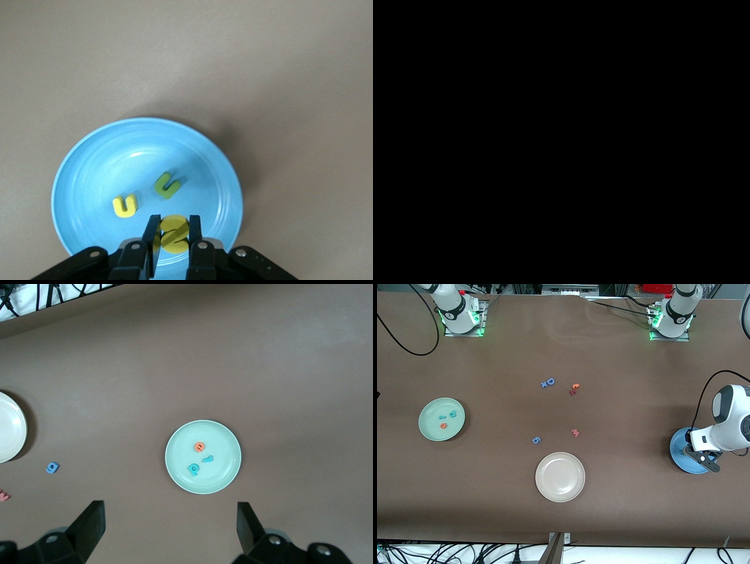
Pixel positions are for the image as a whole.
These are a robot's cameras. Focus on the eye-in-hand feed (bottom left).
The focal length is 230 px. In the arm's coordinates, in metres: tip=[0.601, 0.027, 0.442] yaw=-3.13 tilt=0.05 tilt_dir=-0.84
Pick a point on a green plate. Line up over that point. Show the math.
Green plate: at (218, 441)
Where the gripper would land: (188, 434)
Offset right in the image: about 0.082 m
Offset up in the image: about -0.020 m
Image right, in the arm's axes = (cos(yaw), sin(yaw)) = (cos(-3.13), sin(-3.13)) = (-1.000, -0.012)
Image up, in the arm's axes = (-sin(yaw), cos(yaw)) = (0.012, -1.000)
Move = offset right * image right + offset up * image up = 0.082 * (-1.000, -0.012) + (-0.020) * (0.012, -1.000) = (-0.082, 0.019) m
New position = tip + move = (0.601, 0.027) + (-0.082, 0.019) = (0.519, 0.046) m
Length of the move = sqrt((-0.082)^2 + 0.019^2) = 0.084 m
Already lined up (within 0.02 m)? 0.084 >= 0.02, so no
